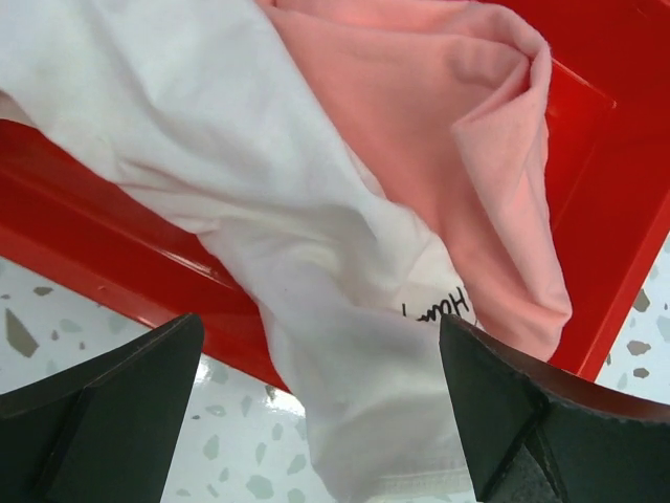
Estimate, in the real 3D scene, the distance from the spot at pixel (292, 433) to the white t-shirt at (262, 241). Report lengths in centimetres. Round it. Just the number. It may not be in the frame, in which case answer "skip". 17
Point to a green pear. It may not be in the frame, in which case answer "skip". skip
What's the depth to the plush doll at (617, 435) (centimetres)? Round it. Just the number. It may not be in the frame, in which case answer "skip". skip
